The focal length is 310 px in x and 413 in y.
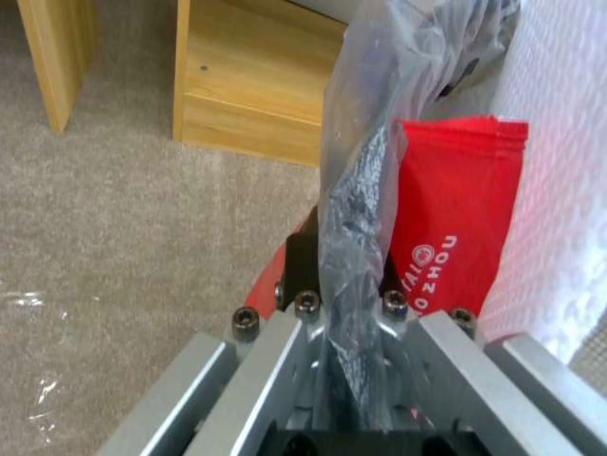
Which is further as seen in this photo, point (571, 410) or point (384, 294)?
point (384, 294)

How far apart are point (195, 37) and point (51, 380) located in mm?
509

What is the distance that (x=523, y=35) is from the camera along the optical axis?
0.130 metres

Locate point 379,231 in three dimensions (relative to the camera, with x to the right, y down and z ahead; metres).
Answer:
(0.025, 0.001, 0.102)

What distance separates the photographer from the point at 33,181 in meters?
0.476

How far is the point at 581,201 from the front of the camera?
9.1cm

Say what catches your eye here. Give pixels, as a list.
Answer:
- bag (360, 189)

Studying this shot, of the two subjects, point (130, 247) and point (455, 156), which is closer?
point (455, 156)

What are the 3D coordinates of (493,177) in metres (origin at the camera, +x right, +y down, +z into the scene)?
(0.072, -0.014, 0.117)

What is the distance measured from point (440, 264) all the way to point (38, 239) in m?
0.537

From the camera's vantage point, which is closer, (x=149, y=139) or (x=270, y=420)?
(x=270, y=420)

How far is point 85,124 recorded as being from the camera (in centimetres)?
55.4

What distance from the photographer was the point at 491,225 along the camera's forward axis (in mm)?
121

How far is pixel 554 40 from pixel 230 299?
1.527 feet

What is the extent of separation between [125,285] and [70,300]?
6.7 cm

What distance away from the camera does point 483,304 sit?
13.0 centimetres

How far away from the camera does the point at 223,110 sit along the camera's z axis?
582 mm

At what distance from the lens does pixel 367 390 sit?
88 millimetres
